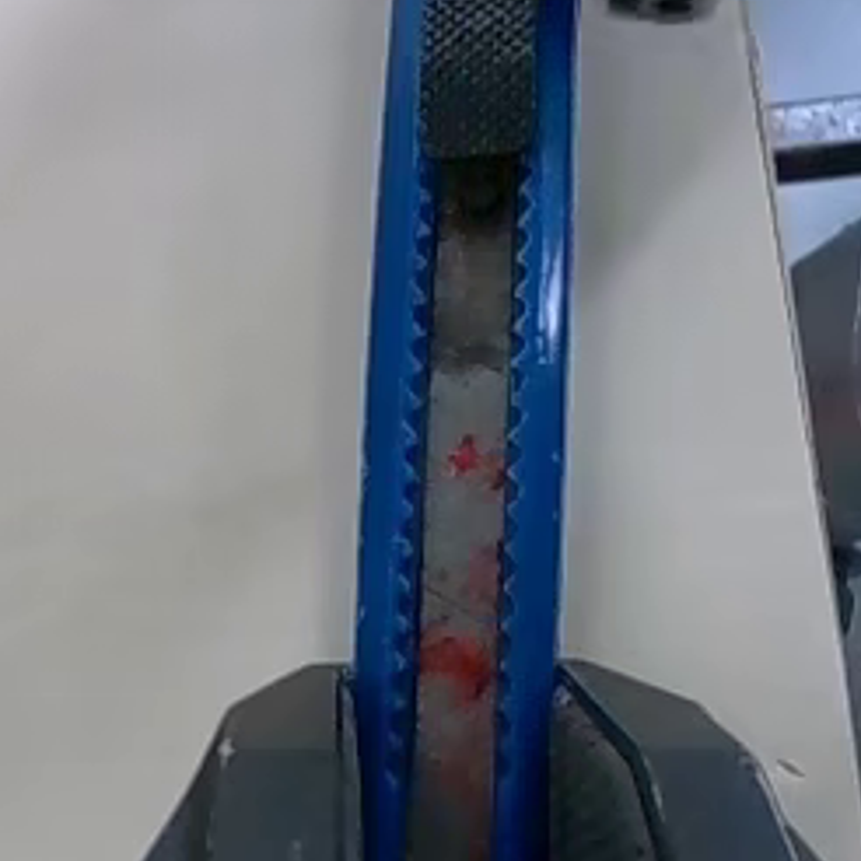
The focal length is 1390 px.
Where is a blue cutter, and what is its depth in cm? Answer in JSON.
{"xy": [470, 407], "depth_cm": 10.6}
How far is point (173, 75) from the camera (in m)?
0.13
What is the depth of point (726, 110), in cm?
11.9
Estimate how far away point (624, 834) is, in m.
0.07
